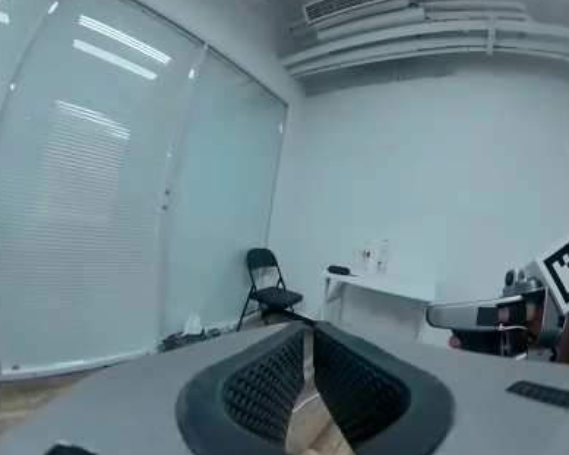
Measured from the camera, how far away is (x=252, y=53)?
1.789m

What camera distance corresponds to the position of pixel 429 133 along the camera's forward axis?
165.9 cm

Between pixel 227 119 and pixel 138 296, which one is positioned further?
pixel 227 119

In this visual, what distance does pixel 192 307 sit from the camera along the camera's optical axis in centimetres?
176.3

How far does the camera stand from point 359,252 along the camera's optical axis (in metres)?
1.994

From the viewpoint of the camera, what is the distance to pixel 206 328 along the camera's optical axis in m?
1.899

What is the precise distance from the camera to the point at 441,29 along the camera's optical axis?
1.131 meters

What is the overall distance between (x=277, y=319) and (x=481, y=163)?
2.570m

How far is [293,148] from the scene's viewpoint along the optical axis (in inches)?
95.93

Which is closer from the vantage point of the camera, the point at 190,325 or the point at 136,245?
the point at 136,245

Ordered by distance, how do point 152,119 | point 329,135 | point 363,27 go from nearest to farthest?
point 152,119 → point 363,27 → point 329,135

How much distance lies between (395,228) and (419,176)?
0.522m

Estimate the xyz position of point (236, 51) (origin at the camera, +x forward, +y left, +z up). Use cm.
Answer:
(166.0, 47.4, 158.2)

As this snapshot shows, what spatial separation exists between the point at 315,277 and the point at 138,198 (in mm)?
1720

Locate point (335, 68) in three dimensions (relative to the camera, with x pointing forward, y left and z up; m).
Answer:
(1.963, -0.514, 1.693)

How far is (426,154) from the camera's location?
1674mm

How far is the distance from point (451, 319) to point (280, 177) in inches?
89.63

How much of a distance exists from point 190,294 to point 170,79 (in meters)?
1.652

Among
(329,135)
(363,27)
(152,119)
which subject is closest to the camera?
(152,119)

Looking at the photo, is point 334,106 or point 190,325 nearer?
point 190,325

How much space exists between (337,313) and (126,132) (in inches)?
91.23

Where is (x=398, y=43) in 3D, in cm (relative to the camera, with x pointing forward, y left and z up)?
(146.8, -101.0, 168.9)

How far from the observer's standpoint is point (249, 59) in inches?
70.20
